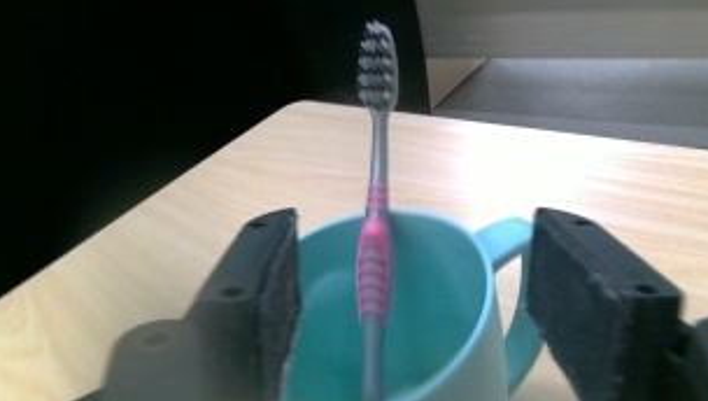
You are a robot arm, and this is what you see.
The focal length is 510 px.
estimated depth of pixel [73, 360] (mm): 337
pixel [457, 294] depth (from camera) (mm): 178
true distance pixel [597, 50] to pixel [171, 236] (mm): 1343
viewer distance to pixel [171, 236] (mm): 435
line length pixel [22, 101] to pixel [457, 294] (mm): 1171
